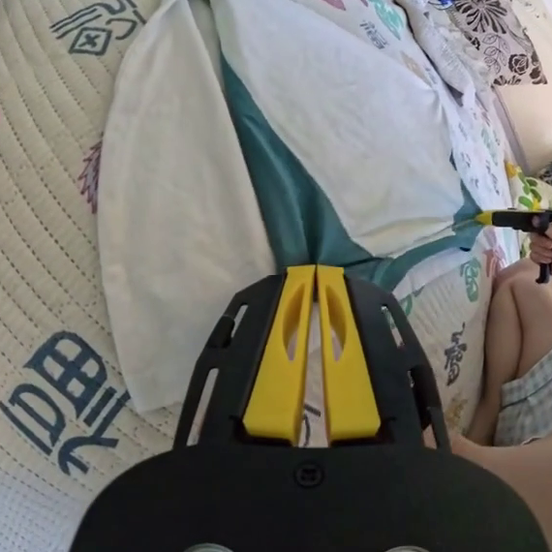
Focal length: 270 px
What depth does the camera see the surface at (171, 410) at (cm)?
13.7 centimetres from the camera.
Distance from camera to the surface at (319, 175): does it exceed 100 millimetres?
Yep
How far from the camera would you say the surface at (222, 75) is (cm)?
It's roughly 16.0 centimetres from the lens.
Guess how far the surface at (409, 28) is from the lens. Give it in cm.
Estimated at 44.1 centimetres.
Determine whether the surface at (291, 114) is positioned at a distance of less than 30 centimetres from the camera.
Yep
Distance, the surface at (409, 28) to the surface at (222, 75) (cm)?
About 65.5 centimetres apart.
